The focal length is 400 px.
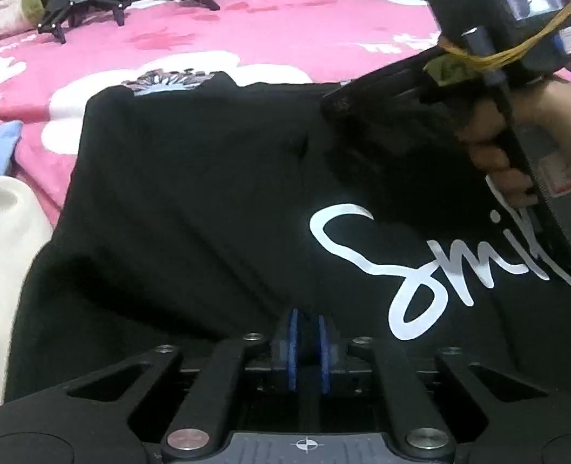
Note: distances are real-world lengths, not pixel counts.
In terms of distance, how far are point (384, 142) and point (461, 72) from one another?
0.334 feet

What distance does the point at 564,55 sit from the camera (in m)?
0.14

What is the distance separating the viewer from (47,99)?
335 mm

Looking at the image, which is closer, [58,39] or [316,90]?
[316,90]

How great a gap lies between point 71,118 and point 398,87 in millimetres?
261

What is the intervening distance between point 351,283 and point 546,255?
0.11 m

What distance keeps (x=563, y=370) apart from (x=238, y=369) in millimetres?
138

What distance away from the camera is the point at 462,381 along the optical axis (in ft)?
0.25

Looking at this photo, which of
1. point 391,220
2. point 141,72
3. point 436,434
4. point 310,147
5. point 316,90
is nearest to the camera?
point 436,434

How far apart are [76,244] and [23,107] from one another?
22.7 cm

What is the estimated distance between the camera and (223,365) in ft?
0.29

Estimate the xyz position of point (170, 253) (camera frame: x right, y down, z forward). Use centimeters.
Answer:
(-5.2, 1.0, 17.7)

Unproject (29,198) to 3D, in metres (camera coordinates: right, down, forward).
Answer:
(-0.148, -0.019, 0.200)

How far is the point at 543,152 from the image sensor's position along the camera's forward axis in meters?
0.16

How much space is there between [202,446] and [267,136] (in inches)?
8.56

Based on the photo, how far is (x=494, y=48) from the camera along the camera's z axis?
136 millimetres

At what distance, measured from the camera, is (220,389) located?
78 millimetres

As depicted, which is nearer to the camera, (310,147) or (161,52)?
(310,147)

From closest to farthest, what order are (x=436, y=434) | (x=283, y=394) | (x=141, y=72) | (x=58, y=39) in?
(x=436, y=434) → (x=283, y=394) → (x=141, y=72) → (x=58, y=39)

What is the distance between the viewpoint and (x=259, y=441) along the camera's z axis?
64mm

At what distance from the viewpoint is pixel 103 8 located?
0.60 metres

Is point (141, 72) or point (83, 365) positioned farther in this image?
point (141, 72)

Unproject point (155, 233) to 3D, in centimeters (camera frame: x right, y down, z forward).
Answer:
(-6.1, 0.1, 18.3)
